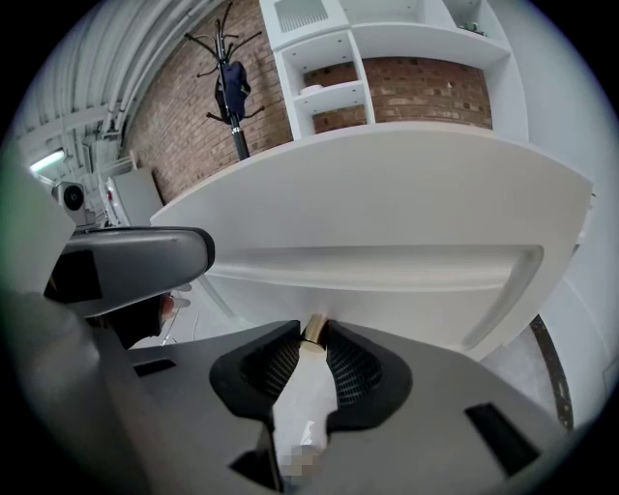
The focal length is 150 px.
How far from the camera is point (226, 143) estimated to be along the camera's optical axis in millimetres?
859

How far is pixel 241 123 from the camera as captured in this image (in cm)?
75.2

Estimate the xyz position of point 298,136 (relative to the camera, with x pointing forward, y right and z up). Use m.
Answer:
(0.479, -0.058, 0.432)

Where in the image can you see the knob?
(313, 326)

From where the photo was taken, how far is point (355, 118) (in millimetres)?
602

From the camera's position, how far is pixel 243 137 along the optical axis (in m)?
0.528

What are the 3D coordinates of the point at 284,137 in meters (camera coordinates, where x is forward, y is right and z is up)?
(0.760, -0.175, 0.683)

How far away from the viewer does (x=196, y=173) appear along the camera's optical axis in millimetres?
1070

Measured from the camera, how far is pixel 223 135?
0.826 meters

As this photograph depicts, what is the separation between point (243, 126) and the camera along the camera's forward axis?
76.1 cm

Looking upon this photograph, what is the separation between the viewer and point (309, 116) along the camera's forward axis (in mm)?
563
